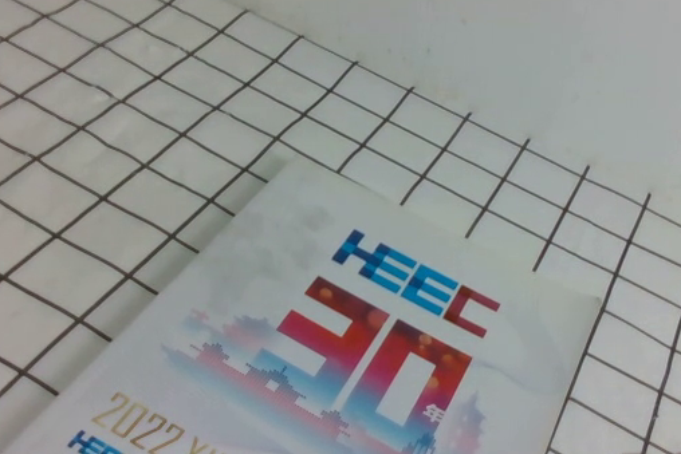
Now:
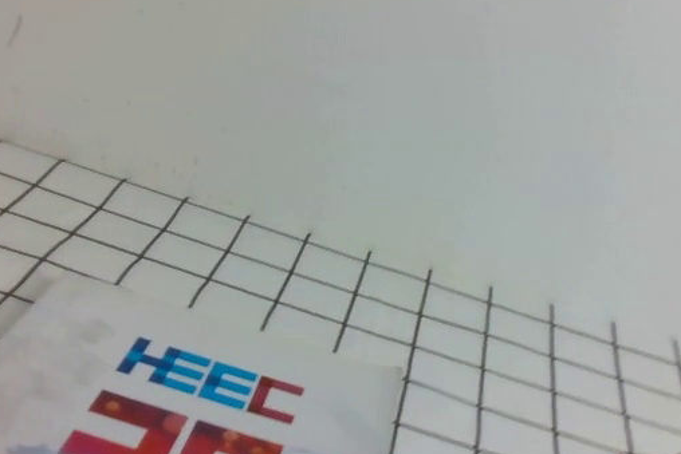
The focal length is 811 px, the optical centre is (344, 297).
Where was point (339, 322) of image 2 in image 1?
[544, 238]
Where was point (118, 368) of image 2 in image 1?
[333, 258]
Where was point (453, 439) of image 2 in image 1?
[639, 379]
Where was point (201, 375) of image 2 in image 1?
[406, 276]
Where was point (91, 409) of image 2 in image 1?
[307, 293]
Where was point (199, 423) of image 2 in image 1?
[398, 322]
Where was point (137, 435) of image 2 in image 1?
[344, 325]
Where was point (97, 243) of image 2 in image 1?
[325, 127]
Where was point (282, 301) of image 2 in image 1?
[490, 209]
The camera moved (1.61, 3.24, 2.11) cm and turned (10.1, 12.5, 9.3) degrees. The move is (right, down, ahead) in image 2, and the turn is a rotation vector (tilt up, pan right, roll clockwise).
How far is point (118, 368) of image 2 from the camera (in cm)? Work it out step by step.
In image 1: (333, 258)
Lens distortion: small
Corrected for the turn = (333, 258) rotated by (-10.1, -12.5, -9.3) degrees = (158, 420)
Parallax in y = 420 - 368 = 52 px
Pixels from centre = 420 - 297 = 123 px
Depth = (focal length * move down - pixels from centre * move ahead) / parallax = (811 * 3.24 - 123 * 2.11) / 52 = (2627.64 - 259.53) / 52 = 2368.11 / 52 = 45.5 cm
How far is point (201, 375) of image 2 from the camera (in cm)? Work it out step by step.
In image 1: (406, 276)
Lens distortion: small
Corrected for the turn = (406, 276) rotated by (-10.1, -12.5, -9.3) degrees = (236, 425)
Parallax in y = 425 - 375 = 50 px
Pixels from centre = 425 - 297 = 128 px
Depth = (focal length * move down - pixels from centre * move ahead) / parallax = (811 * 3.24 - 128 * 2.11) / 50 = (2627.64 - 270.08) / 50 = 2357.56 / 50 = 47.2 cm
